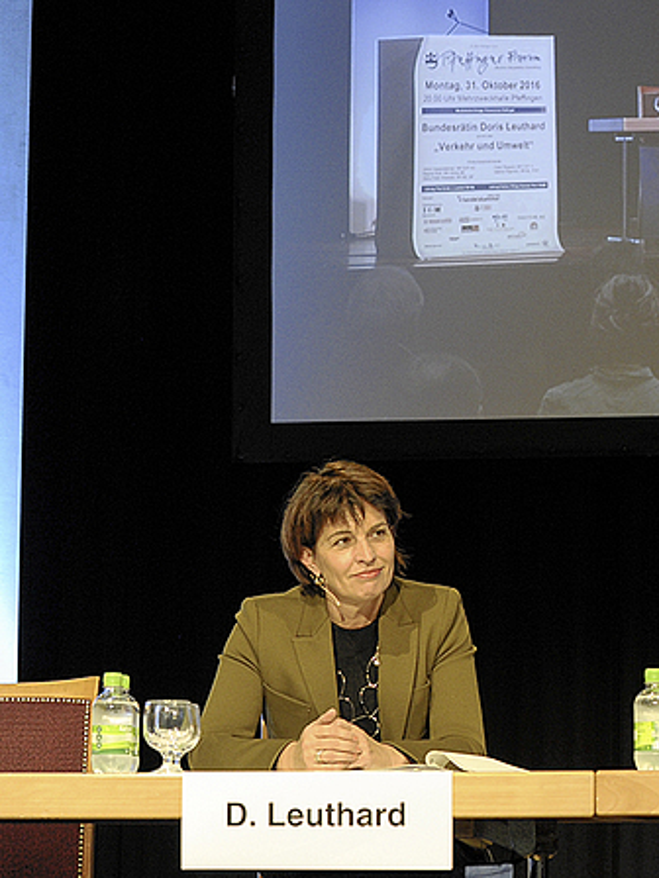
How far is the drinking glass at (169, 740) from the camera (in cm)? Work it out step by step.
Opposite edges: (171, 699), (171, 774)
True size ≈ 10.4 cm
Size in the image = 774 - 699 = 75 px
Focal length ≈ 3080 px
Depth = focal length × true size / size in the image = 3080 × 10.4 / 75 = 427.1 cm
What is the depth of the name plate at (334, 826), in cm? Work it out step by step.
Opposite edges: (181, 820), (452, 820)
True size ≈ 31.0 cm
Size in the image = 452 - 181 = 271 px
Depth = focal length × true size / size in the image = 3080 × 31.0 / 271 = 352.3 cm
